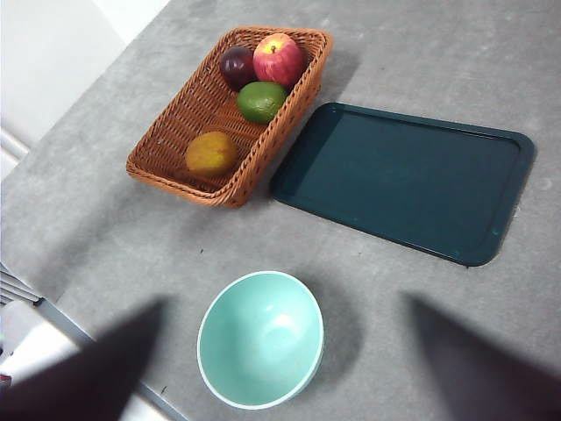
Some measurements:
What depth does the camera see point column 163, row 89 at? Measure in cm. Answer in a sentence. Measured from the camera, point column 163, row 89 is 70.4 cm away.
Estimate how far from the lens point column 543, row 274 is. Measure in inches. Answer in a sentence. Seen from the camera, point column 543, row 274 lies at a depth of 13.9 in.
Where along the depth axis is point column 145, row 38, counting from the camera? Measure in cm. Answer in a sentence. Seen from the camera, point column 145, row 38 lies at a depth of 82.5 cm.
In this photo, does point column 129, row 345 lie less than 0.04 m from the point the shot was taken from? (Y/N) N
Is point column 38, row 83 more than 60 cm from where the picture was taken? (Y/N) Y
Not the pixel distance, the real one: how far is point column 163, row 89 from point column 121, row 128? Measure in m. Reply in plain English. Straight-line distance, point column 163, row 89 to point column 121, row 128: 0.100 m.
